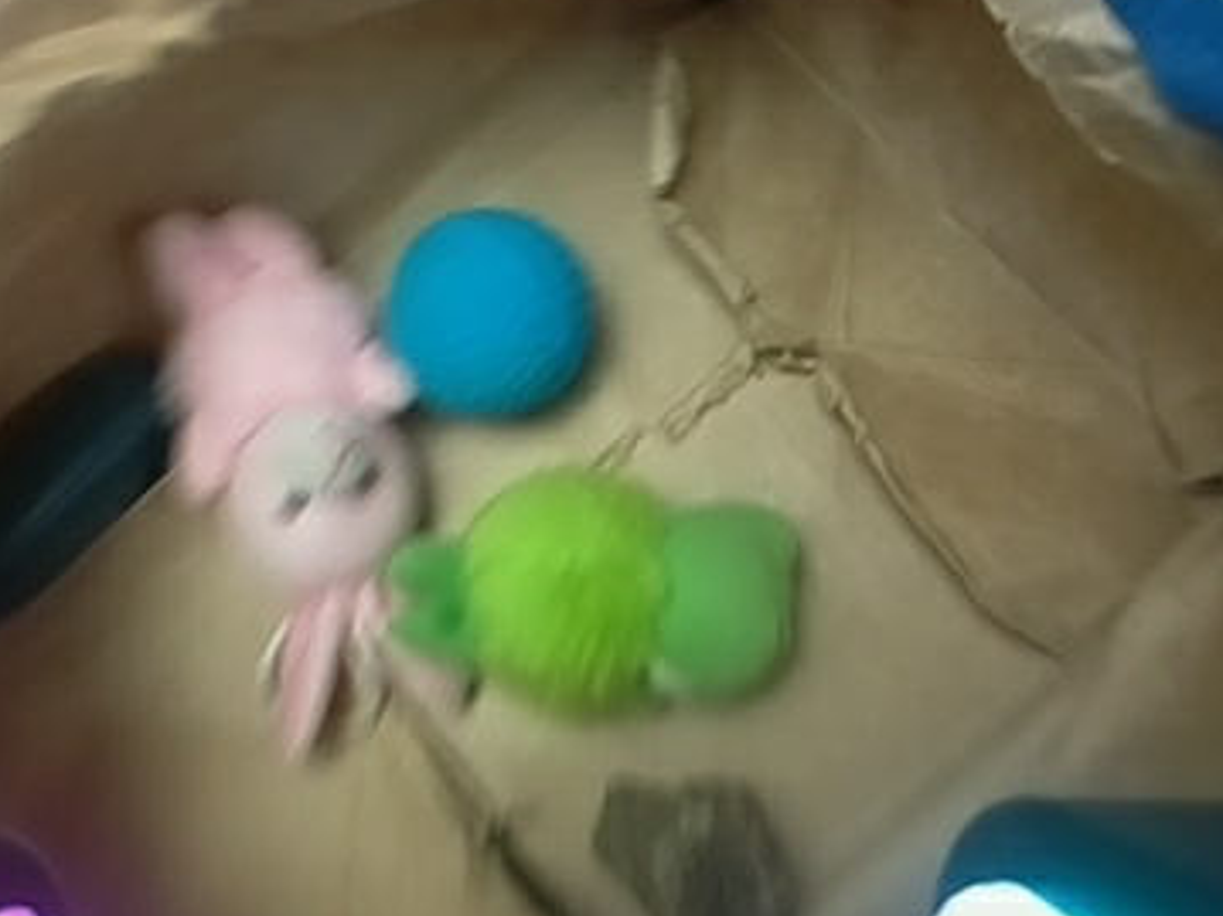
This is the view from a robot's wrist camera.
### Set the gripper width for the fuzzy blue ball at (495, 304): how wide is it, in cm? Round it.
Approximately 4 centimeters

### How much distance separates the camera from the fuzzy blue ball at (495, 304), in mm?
Approximately 211 millimeters

